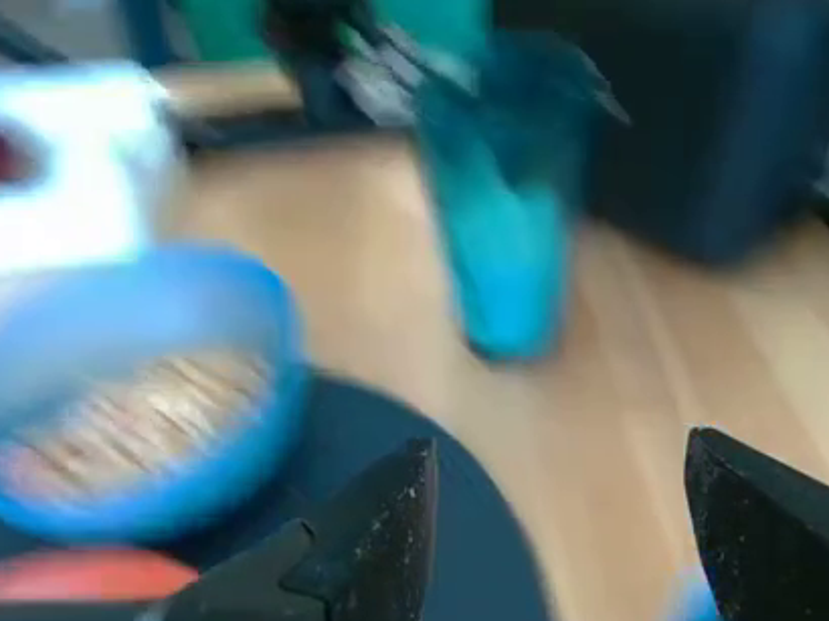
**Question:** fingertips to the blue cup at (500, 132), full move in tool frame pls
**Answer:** left: 0.5cm / up: 4.8cm / forward: 19.4cm

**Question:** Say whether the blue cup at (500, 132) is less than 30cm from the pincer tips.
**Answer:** yes

